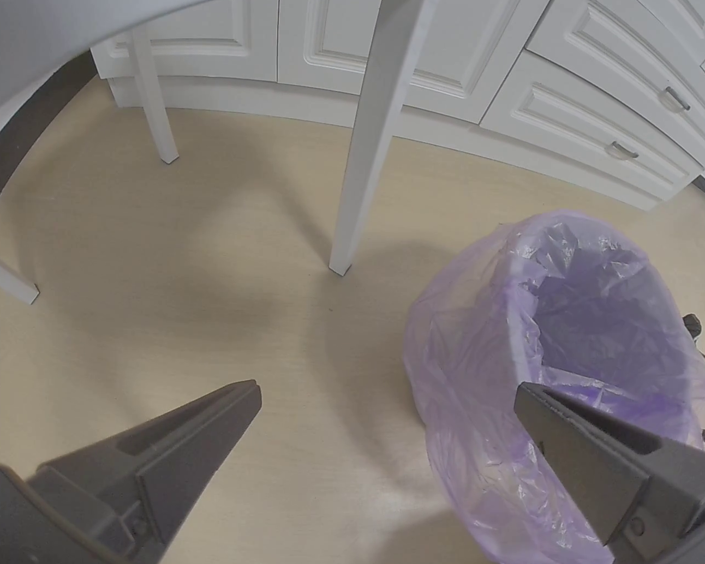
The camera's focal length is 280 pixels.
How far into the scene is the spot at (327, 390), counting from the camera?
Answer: Estimated at 339 millimetres.
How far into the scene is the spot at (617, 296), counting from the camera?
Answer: Estimated at 196 millimetres.
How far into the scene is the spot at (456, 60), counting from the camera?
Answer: Estimated at 364 millimetres.
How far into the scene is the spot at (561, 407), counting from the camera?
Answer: Estimated at 67 millimetres.
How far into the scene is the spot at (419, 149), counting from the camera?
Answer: Estimated at 539 millimetres.
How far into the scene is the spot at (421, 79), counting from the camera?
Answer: Estimated at 409 millimetres.
